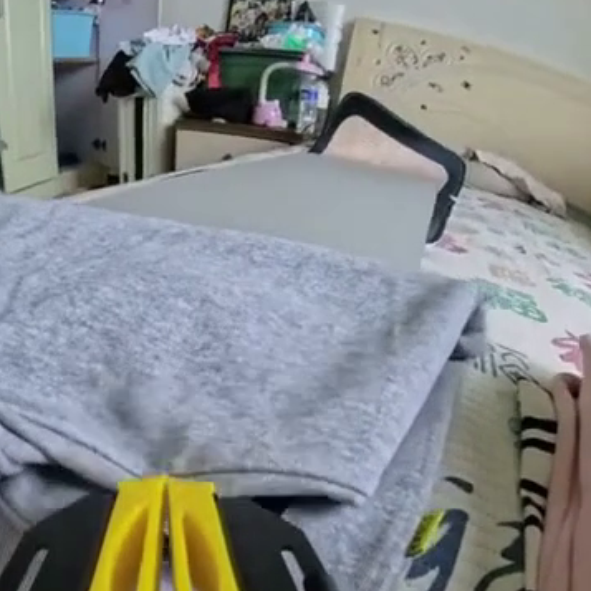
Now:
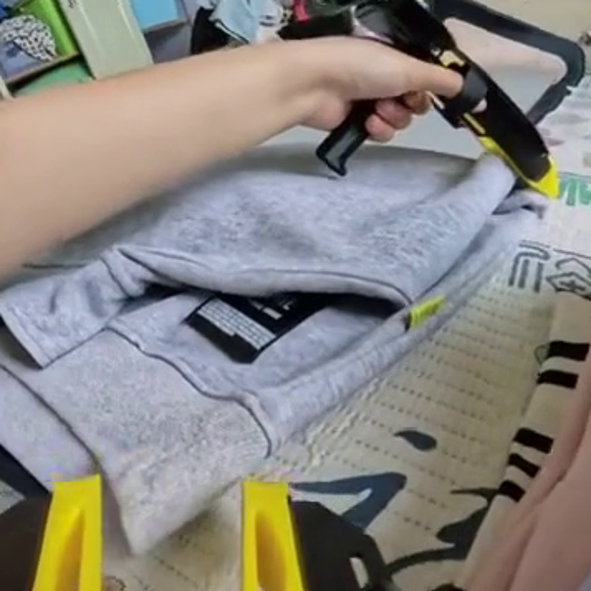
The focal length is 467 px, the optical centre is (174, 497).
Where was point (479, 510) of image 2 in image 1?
[517, 538]
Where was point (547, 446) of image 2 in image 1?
[544, 492]
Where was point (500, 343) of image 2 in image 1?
[483, 414]
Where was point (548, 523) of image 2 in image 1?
[584, 543]
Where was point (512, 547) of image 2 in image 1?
[561, 562]
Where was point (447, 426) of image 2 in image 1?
[474, 475]
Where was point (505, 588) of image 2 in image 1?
out of view
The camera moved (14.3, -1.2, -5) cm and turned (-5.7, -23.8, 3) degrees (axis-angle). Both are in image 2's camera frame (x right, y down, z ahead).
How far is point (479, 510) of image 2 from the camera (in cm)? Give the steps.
Match in image 1: (517, 538)
Lens distortion: too large to triangulate
Depth by eye ≈ 18.0 cm
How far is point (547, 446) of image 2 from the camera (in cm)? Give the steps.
Match in image 1: (544, 492)
Lens distortion: too large to triangulate
Depth by eye ≈ 17.6 cm
